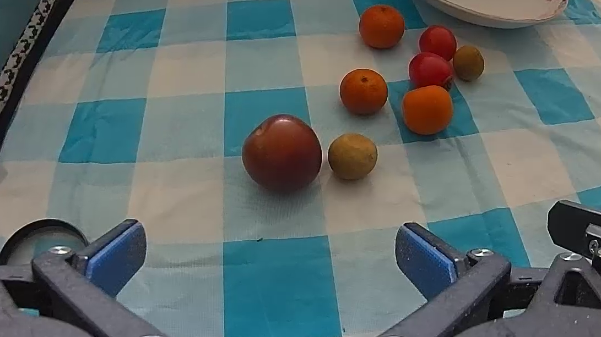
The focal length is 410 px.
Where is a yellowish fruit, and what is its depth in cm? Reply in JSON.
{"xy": [351, 155], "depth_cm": 22.1}
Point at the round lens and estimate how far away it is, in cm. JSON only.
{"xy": [43, 235], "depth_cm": 20.4}
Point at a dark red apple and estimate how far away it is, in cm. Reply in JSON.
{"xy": [281, 153], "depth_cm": 20.8}
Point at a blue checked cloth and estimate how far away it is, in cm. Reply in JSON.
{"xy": [268, 276], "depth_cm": 19.7}
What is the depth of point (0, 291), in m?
0.065
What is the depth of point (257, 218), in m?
0.219
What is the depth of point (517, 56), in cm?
28.8
